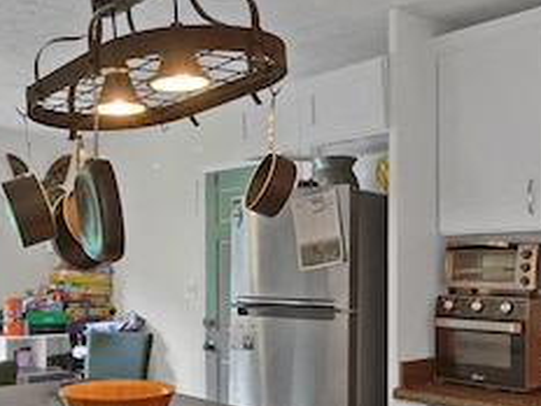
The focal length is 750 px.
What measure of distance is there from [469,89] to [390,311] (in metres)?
0.94

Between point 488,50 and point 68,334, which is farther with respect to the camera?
point 68,334

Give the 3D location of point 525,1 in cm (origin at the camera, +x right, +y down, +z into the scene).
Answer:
(95, -75, 304)

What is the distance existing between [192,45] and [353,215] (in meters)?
1.85

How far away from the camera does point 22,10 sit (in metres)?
2.99

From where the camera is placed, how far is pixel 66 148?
5.75m

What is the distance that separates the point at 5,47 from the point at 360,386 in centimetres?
220

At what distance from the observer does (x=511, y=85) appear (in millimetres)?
3028

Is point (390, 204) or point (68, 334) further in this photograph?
point (68, 334)

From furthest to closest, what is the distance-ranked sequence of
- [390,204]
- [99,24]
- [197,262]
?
[197,262] > [390,204] > [99,24]

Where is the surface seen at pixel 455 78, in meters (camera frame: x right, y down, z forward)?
(0.74, -0.49, 3.19)

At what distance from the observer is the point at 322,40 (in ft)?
11.4

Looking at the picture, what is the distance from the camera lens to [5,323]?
4977 mm

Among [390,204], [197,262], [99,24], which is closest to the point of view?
[99,24]

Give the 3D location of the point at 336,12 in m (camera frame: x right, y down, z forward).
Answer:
(0.25, -0.74, 3.13)

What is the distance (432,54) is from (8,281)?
135 inches

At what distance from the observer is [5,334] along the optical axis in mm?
4897

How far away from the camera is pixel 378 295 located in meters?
3.19

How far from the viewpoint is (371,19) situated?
322 cm

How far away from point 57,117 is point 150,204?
11.5 ft

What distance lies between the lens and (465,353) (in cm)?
297

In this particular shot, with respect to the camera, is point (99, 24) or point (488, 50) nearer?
point (99, 24)

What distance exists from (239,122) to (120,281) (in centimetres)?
166
